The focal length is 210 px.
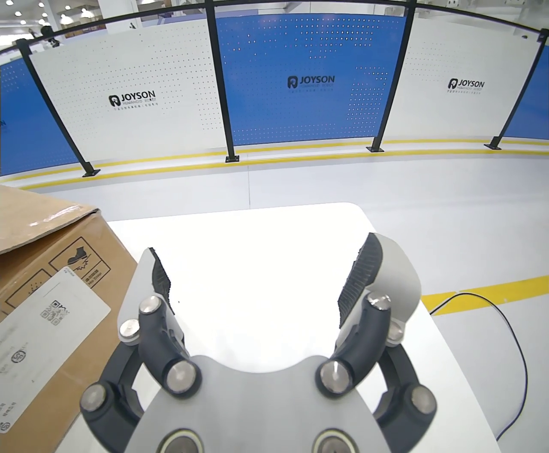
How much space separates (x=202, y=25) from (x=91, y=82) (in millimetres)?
996

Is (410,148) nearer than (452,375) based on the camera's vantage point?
No

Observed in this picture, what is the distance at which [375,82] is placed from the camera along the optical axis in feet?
5.537

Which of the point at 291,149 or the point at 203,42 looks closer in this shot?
the point at 203,42

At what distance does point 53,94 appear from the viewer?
5.020 feet

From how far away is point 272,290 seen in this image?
309 mm

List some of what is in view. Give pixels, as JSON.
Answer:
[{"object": "box", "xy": [46, 291]}]

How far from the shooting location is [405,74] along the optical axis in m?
1.655

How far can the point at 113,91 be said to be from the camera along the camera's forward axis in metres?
1.585

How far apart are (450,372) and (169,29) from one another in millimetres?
2191

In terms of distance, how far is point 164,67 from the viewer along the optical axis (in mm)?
1522

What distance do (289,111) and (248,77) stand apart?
44.6 centimetres

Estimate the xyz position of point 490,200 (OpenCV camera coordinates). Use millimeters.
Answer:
(1655, -245, 1449)

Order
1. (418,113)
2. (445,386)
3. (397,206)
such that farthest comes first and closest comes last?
(418,113) → (397,206) → (445,386)

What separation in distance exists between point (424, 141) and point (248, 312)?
267.8 cm

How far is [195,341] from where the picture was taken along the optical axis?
0.264m

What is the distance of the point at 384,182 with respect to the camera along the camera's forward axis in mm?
1651

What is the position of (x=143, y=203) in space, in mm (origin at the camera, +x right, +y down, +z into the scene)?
(-951, -209, 1561)
